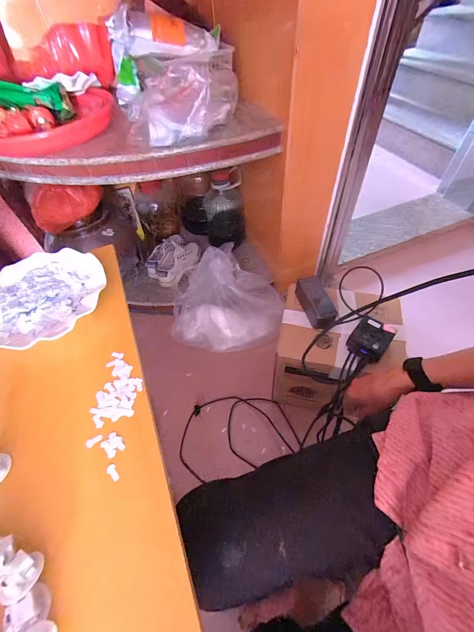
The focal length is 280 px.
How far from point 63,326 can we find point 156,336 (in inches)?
23.53

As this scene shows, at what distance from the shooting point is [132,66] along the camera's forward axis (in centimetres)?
80.3

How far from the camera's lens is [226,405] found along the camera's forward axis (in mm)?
852

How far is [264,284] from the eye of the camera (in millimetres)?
1051

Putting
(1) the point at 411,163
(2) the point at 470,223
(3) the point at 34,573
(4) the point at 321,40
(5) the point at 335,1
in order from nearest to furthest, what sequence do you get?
1. (3) the point at 34,573
2. (5) the point at 335,1
3. (4) the point at 321,40
4. (2) the point at 470,223
5. (1) the point at 411,163

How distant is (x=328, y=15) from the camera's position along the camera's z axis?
0.570m

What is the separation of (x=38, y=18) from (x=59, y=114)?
0.394m

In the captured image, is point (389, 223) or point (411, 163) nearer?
point (389, 223)

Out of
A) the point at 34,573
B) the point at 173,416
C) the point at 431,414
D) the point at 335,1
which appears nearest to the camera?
the point at 34,573

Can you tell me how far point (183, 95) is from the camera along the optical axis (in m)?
0.567

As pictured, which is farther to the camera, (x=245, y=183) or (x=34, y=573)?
(x=245, y=183)

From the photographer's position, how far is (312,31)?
0.598 meters

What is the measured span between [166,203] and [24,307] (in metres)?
0.925

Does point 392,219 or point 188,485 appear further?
point 392,219

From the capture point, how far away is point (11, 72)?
837 millimetres

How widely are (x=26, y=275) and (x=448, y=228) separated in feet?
5.094

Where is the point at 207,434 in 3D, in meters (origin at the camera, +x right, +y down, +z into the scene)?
(-0.088, 0.350, 0.815)

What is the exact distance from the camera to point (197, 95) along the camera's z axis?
55.4 centimetres

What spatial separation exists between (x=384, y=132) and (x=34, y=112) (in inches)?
68.39

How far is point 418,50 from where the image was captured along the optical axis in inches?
66.77

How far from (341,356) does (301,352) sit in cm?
8.9

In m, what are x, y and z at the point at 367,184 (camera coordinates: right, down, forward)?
(0.787, -0.792, 1.663)

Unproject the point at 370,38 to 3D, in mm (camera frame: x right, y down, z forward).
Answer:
(284, -592, 586)
